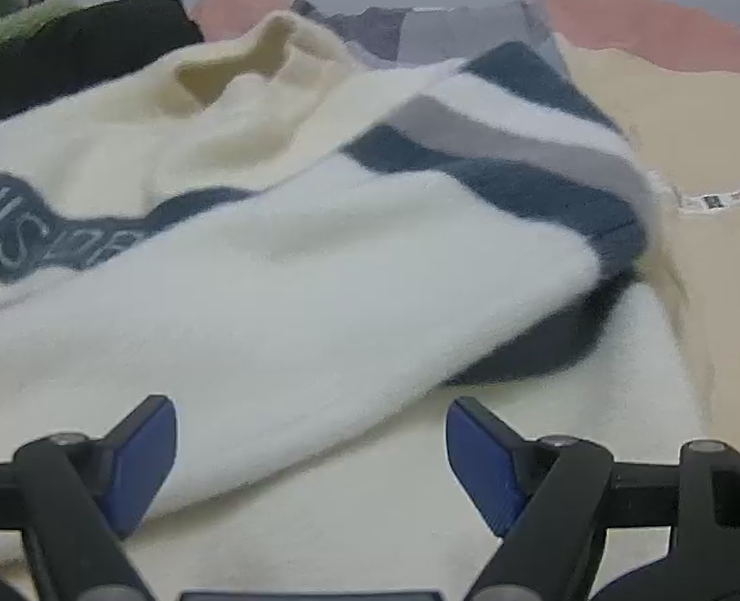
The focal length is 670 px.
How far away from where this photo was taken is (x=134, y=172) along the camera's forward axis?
1.425 feet

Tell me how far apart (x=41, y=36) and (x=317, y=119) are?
34.4cm

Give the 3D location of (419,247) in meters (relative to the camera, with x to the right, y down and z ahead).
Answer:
(0.021, -0.023, 0.288)

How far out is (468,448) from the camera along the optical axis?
0.122 meters

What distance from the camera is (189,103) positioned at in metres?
0.501

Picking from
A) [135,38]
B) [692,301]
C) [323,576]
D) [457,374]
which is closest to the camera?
[323,576]

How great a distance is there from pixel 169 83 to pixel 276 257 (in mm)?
282

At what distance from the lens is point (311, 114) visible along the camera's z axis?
1.578 feet

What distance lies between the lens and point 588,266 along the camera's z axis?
26.5 centimetres

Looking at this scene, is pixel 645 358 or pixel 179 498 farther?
pixel 645 358

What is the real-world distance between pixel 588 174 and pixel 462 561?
18.8cm

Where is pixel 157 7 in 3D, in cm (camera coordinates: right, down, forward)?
(-22.2, -30.9, 64.1)

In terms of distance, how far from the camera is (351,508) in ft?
0.692

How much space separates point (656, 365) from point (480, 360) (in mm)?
70

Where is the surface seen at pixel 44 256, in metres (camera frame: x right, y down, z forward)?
(-0.179, -0.022, 0.343)

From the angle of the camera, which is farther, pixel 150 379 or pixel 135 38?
pixel 135 38

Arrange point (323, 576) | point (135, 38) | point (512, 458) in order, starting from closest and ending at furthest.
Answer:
point (512, 458)
point (323, 576)
point (135, 38)

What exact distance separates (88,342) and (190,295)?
4.8 centimetres

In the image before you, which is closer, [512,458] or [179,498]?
[512,458]

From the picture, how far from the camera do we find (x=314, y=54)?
0.502 meters

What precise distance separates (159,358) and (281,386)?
4.9 cm

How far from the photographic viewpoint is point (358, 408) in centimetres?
23.6

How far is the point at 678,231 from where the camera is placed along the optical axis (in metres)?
0.365
